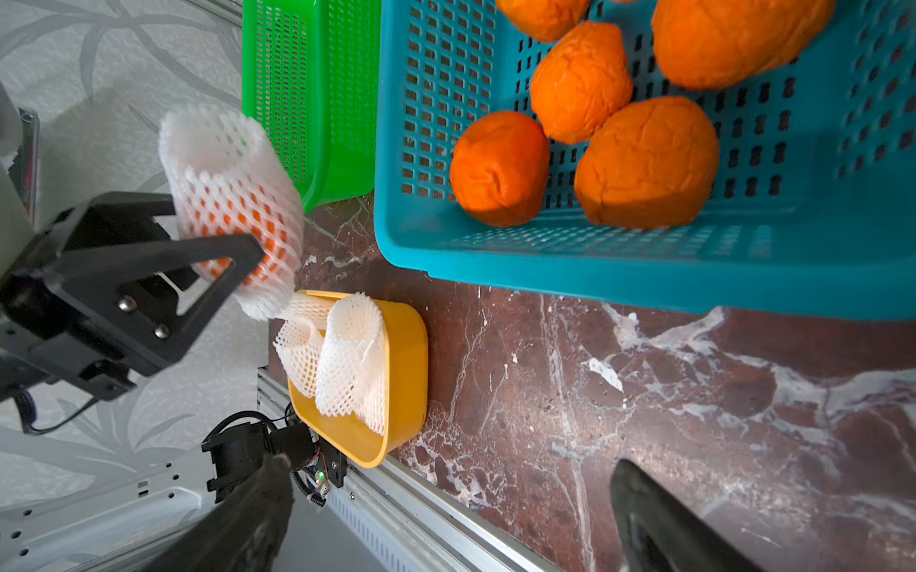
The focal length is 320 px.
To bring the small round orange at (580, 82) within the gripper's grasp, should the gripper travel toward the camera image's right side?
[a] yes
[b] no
a

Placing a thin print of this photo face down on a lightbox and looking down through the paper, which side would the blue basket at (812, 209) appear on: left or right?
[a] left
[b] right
a

